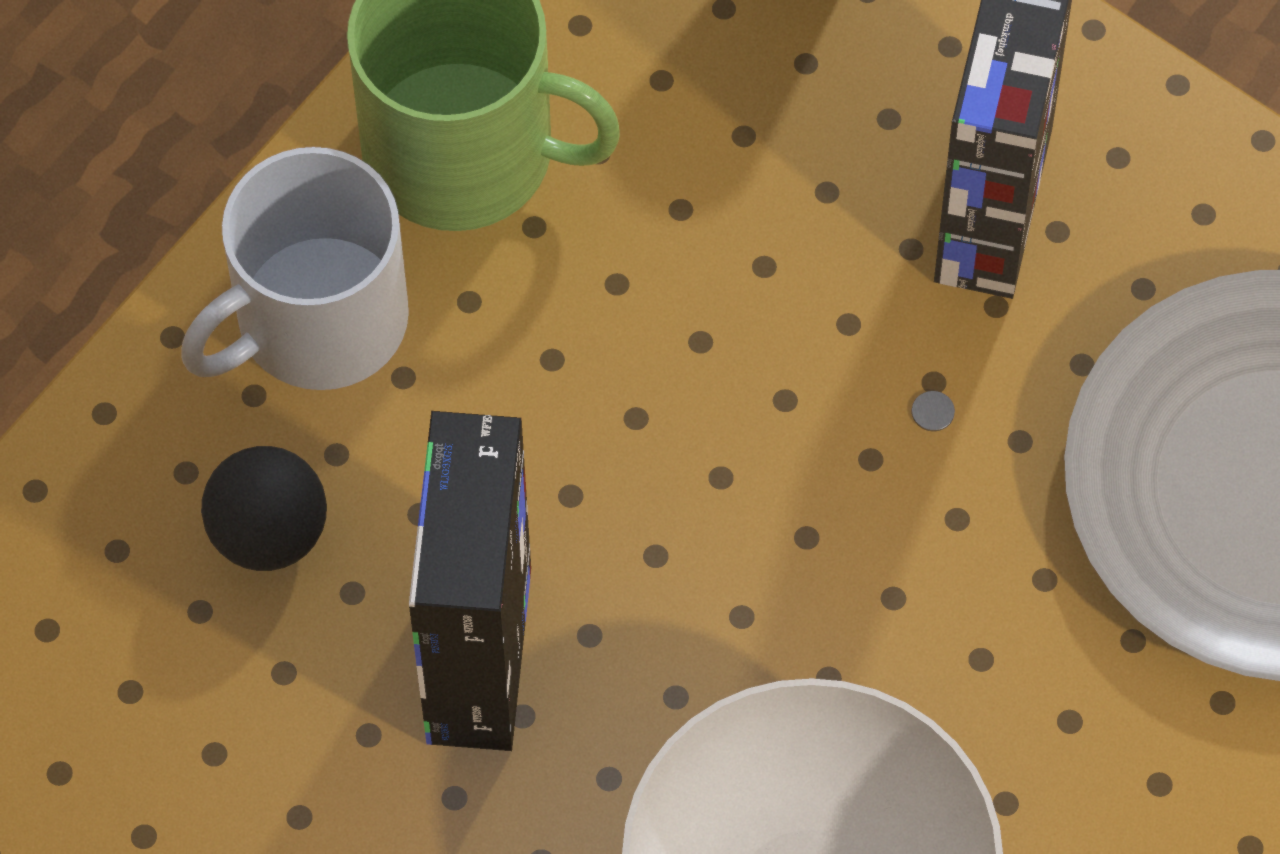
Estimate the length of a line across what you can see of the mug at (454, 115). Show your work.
Actual span ≈ 11.8 cm
Endpoints: (357, 115), (615, 115)
Apparent span = 615 - 357 = 258 px
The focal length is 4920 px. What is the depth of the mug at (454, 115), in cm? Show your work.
Depth = focal length · actual span / apparent span = 4920 · 11.8 / 258 = 225.0 cm
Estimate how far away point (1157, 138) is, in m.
2.33
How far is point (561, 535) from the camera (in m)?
2.25
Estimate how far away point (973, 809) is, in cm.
214.5
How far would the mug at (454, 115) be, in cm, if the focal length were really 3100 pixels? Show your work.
Depth = focal length · actual span / apparent span = 3100 · 11.8 / 258 = 141.8 cm
